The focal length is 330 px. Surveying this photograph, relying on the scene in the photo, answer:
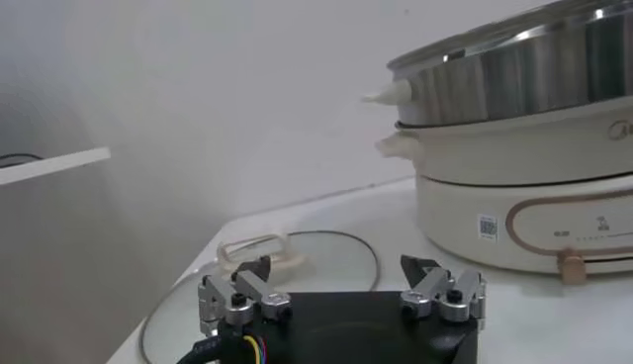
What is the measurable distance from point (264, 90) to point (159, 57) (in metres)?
0.219

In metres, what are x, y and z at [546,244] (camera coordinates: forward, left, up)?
(0.265, -0.187, -0.049)

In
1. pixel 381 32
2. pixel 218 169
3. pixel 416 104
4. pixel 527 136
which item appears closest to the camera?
pixel 527 136

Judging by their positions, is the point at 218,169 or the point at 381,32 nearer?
the point at 381,32

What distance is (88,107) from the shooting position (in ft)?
2.222

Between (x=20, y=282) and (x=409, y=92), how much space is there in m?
1.004

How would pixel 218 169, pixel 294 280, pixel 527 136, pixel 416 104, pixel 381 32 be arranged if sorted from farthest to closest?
1. pixel 218 169
2. pixel 381 32
3. pixel 294 280
4. pixel 416 104
5. pixel 527 136

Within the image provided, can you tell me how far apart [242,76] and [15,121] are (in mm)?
504

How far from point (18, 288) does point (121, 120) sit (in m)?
0.520

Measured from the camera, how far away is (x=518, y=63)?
23.7 cm

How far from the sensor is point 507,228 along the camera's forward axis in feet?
0.924

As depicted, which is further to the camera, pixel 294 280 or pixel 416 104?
pixel 294 280

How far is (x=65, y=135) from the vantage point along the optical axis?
69.4 centimetres

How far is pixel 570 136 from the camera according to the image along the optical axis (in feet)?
0.778

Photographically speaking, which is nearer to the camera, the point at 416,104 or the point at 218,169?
the point at 416,104

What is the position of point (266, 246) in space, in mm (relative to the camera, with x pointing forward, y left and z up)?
(515, 84, -98)

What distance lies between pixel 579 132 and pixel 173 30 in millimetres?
677

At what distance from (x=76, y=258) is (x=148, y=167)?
0.306 meters

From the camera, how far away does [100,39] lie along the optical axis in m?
0.642

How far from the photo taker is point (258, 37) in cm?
63.5

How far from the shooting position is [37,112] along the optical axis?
0.683 meters

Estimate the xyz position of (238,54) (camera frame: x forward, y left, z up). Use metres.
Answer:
(0.644, 0.161, 0.258)

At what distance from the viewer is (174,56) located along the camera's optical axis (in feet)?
2.124
